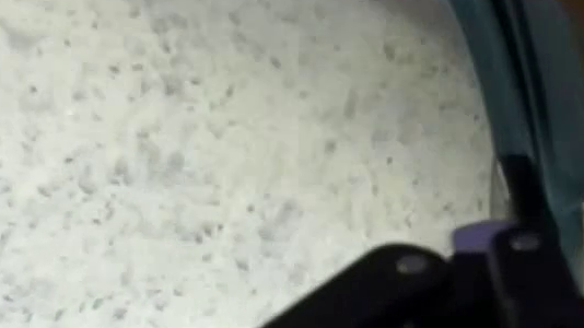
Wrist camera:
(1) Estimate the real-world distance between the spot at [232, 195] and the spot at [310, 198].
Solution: Roughly 0.8 inches
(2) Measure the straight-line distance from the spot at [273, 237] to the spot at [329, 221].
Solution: Roughly 0.6 inches
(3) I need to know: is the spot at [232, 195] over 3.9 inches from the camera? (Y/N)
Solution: Y
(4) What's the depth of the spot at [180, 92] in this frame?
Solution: Roughly 8.5 inches
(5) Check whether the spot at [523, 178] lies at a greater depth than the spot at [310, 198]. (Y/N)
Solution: N
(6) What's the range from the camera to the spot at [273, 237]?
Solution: Roughly 8.6 inches
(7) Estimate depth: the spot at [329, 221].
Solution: Roughly 8.6 inches
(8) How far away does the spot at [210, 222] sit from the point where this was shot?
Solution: Roughly 8.6 inches
